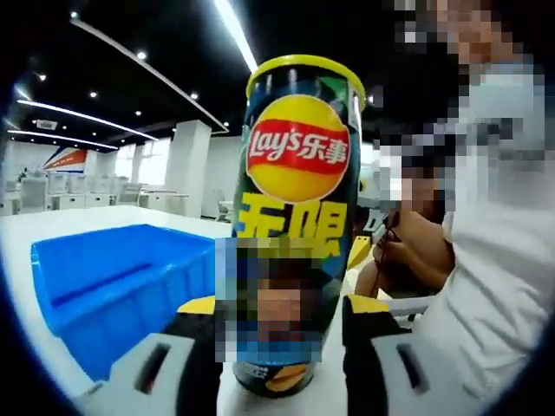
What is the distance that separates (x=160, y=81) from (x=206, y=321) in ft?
12.782

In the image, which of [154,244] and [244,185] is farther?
[154,244]

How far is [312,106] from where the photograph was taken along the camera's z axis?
63 mm

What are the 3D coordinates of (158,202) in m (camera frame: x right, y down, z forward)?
(-2.058, -0.140, 2.507)

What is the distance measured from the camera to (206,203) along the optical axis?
15.211 ft

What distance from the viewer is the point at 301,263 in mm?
69

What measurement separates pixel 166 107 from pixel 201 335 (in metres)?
4.782

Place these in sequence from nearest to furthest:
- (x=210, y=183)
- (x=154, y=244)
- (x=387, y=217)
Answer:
(x=154, y=244) < (x=387, y=217) < (x=210, y=183)

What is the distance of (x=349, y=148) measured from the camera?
7.0 cm

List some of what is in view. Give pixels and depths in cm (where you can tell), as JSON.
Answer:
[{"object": "white sleeve", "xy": [494, 260]}, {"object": "blue box", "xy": [113, 277]}, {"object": "chip can", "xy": [295, 199], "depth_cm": 6.6}, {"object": "yellow lid", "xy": [303, 61], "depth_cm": 6.0}]

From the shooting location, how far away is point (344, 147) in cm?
6.8

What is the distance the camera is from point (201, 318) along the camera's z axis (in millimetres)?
74

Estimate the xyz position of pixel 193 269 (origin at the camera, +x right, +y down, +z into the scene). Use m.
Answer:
(-0.088, 0.058, 0.158)

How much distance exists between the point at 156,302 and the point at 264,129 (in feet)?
0.462

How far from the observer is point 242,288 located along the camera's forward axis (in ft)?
0.236

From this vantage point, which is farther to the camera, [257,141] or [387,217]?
[387,217]

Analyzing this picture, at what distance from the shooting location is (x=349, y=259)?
228mm
